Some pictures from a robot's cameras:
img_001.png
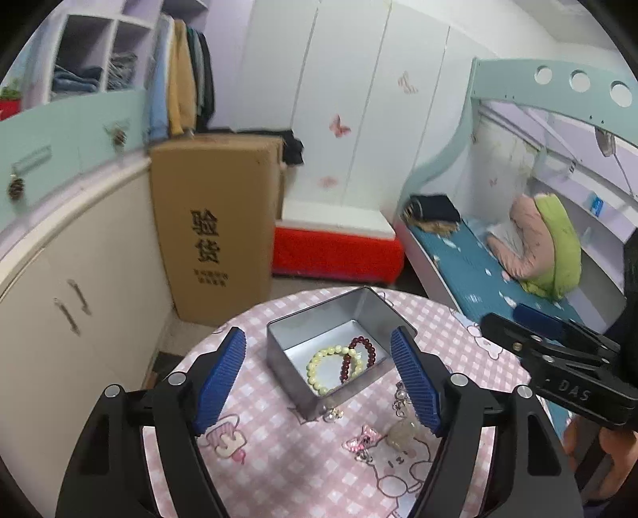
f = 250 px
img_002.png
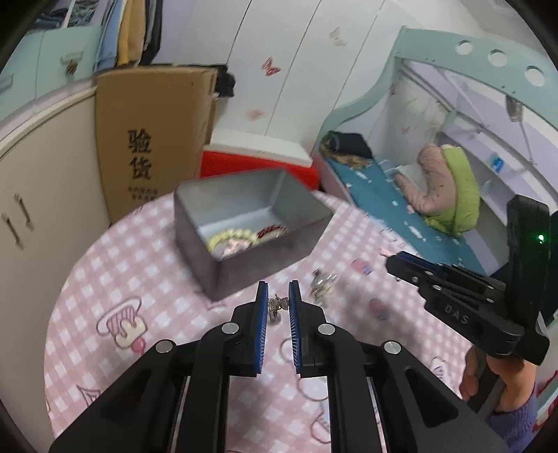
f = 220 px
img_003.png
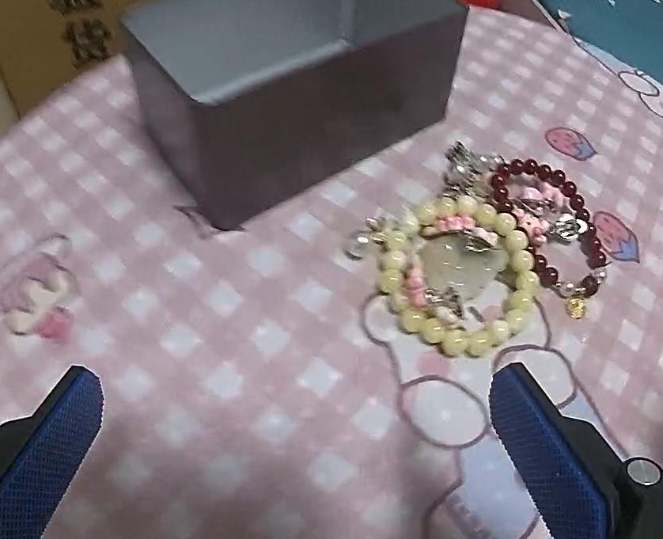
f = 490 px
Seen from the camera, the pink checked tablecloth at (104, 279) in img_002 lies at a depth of 15.8 cm.
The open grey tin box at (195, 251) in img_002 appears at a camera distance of 17.1 cm.
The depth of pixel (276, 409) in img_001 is 22.8 cm.
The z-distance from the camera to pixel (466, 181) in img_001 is 147.8 cm.
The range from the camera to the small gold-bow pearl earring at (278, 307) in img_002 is 12.8 cm.
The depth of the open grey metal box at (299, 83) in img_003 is 17.2 cm.
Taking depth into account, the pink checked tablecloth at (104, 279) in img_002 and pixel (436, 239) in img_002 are 149.6 cm apart.
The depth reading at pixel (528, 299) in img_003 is 18.5 cm.
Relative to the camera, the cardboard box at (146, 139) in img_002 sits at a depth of 63.6 cm.
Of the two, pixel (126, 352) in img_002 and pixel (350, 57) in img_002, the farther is pixel (350, 57) in img_002.
